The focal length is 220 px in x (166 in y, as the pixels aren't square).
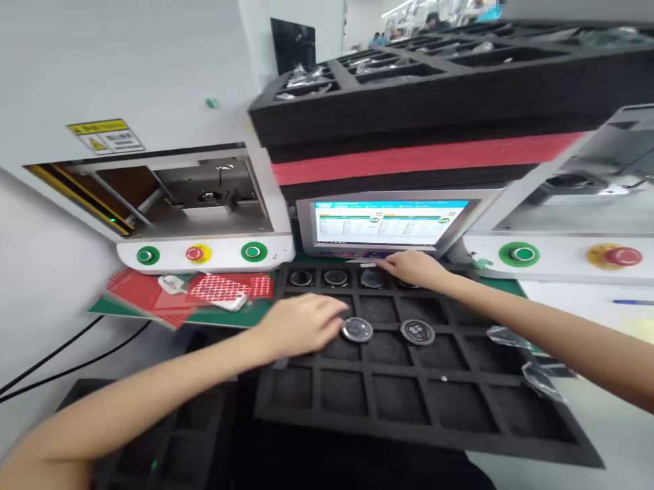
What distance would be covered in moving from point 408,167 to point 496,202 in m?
0.175

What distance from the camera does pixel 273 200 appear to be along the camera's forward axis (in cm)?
36.0

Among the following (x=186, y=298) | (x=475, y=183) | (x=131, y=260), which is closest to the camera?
(x=475, y=183)

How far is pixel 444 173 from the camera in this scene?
31.4 cm

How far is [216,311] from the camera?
0.403 meters

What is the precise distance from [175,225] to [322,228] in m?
0.365

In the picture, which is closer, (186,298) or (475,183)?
(475,183)

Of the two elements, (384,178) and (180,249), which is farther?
(180,249)

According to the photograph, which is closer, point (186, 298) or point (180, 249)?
point (186, 298)

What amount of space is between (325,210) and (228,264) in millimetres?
259

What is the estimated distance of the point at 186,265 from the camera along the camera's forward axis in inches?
17.49

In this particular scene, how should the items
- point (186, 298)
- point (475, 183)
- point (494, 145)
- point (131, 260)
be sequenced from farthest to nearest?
point (131, 260), point (186, 298), point (475, 183), point (494, 145)

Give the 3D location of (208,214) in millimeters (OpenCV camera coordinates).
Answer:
(-284, -97, 478)

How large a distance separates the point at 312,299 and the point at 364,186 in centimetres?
21.6

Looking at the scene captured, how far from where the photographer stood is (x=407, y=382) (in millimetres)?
322

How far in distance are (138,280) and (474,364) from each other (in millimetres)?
648

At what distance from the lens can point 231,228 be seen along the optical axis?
48.4cm

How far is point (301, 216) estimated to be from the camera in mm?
383

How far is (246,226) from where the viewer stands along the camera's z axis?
48.5cm

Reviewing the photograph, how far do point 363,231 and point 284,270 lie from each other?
0.606 ft

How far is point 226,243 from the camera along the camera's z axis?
1.482 feet

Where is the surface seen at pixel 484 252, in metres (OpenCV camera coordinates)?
(0.277, 0.018, 0.458)

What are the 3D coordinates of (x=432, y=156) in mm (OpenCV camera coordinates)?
(113, -130, 271)
